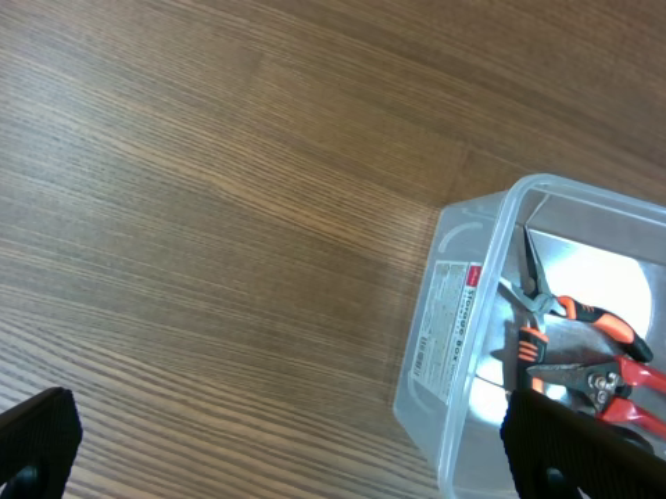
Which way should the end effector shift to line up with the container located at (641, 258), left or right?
Right, as far as I can tell.
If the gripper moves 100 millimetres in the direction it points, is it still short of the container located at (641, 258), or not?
Yes.
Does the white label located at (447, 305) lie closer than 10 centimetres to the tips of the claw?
No.
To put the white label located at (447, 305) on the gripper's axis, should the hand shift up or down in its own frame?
Go down.
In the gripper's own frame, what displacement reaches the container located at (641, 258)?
You'd move 279 millimetres right, 91 millimetres down and 250 millimetres forward.
